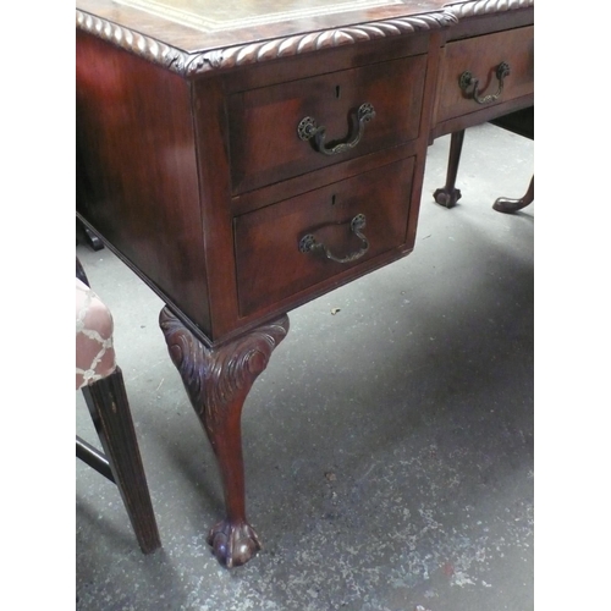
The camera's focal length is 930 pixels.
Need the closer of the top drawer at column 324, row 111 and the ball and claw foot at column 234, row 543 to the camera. The top drawer.
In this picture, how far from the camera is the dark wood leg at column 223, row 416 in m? 1.52 metres.
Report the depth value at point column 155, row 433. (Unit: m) 1.97 metres.
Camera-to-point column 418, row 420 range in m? 2.04 metres.
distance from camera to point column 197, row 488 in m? 1.84 metres.
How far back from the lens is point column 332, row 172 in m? 1.42 metres.
